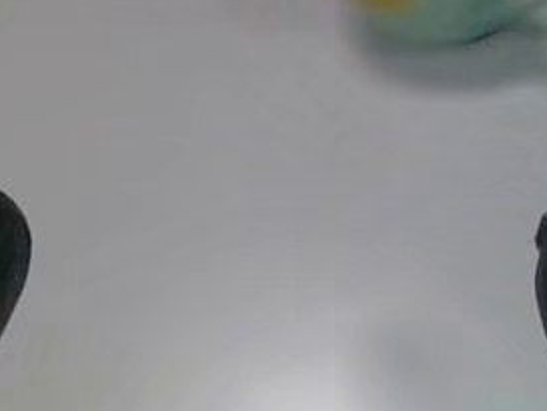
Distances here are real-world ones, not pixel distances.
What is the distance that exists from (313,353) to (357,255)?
0.04 meters

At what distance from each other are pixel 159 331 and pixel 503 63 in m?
0.19

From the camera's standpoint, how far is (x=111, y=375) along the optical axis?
0.25m

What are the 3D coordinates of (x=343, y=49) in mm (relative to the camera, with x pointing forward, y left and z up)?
(367, -31, 70)

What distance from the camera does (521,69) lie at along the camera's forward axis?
0.34m

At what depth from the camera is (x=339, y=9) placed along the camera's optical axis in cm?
39.4

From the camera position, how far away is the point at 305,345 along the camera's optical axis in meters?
0.25

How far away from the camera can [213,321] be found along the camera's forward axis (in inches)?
10.15

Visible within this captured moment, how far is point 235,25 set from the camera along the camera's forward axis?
0.40m

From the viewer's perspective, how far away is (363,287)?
26.2 cm

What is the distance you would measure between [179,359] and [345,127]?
12.2 centimetres

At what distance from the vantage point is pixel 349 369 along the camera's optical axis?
240 mm

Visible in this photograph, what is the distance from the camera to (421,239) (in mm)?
275

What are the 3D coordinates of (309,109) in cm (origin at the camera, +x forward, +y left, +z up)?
(33.6, -1.4, 3.9)

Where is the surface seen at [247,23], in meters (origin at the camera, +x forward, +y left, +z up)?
(0.394, 0.013, 0.088)
